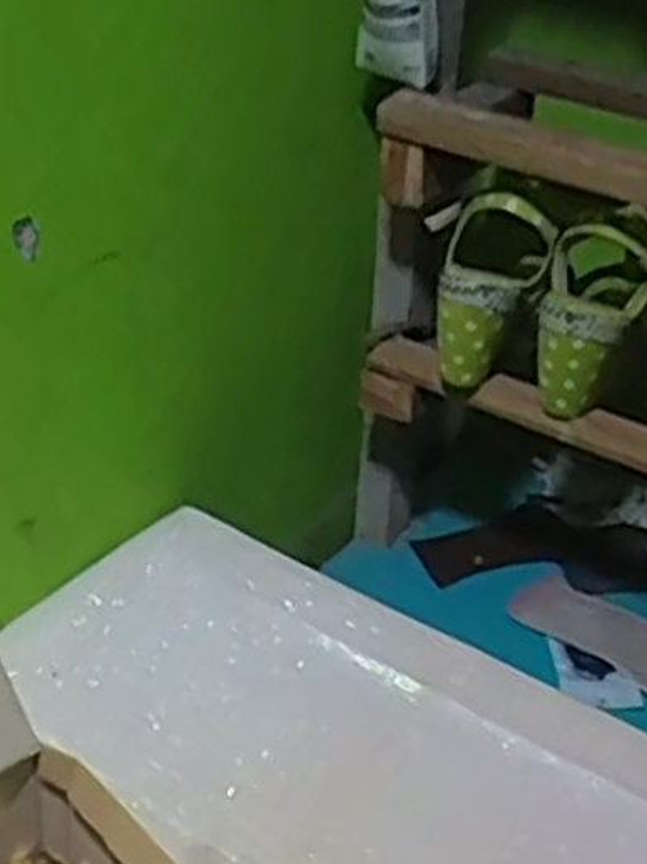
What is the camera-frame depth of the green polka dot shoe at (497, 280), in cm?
89.0
